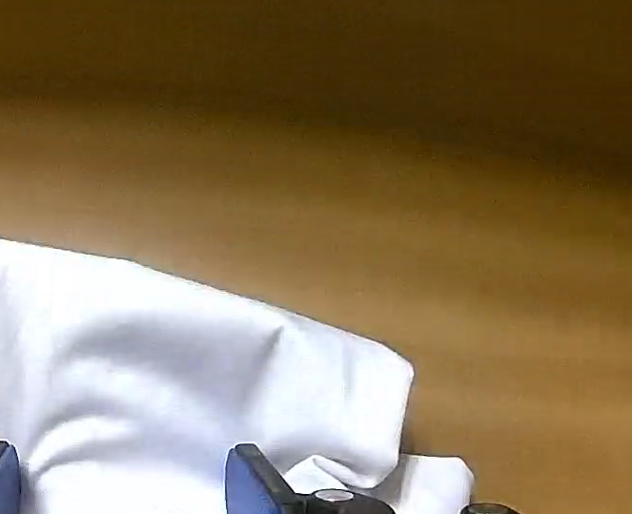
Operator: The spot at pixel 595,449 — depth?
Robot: Around 16.0 cm.
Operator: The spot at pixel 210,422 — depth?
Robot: Around 12.9 cm.
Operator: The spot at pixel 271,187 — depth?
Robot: Around 19.3 cm.
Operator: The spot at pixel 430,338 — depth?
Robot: Around 17.2 cm.
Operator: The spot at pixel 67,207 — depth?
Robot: Around 18.1 cm.
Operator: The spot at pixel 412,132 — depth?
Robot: Around 21.0 cm.
